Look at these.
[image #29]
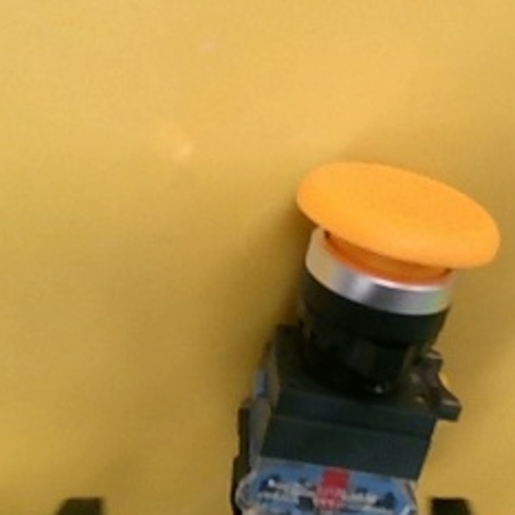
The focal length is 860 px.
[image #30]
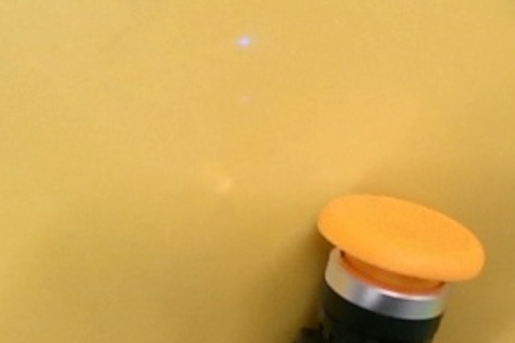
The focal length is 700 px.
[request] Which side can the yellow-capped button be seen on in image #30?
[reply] Right
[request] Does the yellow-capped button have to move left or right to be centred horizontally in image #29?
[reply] Left
